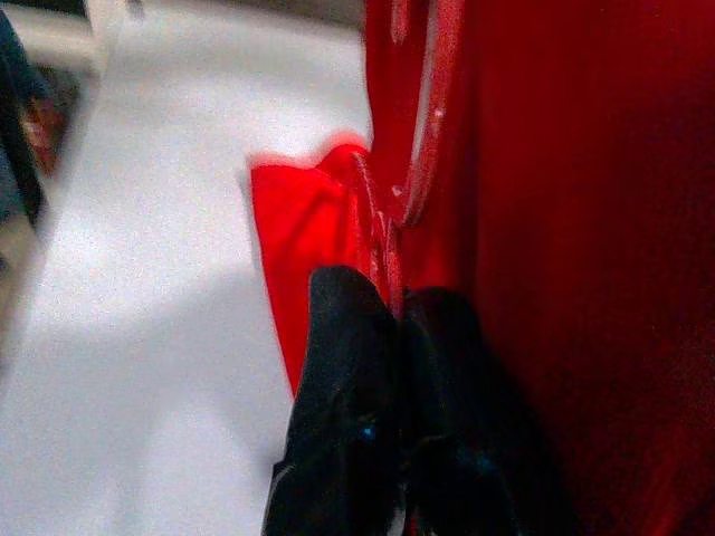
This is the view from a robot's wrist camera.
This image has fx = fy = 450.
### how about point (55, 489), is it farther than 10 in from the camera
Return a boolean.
false

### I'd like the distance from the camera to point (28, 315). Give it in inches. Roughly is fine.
7 in.

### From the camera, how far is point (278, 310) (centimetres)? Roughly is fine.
The depth is 23 cm.

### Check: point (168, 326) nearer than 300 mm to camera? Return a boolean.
true

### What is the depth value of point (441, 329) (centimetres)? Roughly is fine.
The camera is 7 cm from point (441, 329).

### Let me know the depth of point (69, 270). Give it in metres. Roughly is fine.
Around 0.21 m.

